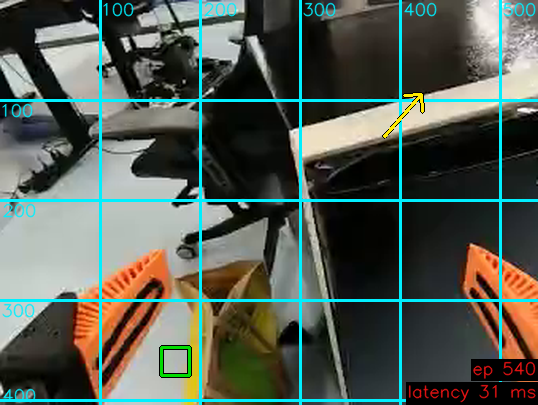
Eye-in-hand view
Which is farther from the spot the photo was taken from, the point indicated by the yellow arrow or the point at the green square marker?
The point at the green square marker

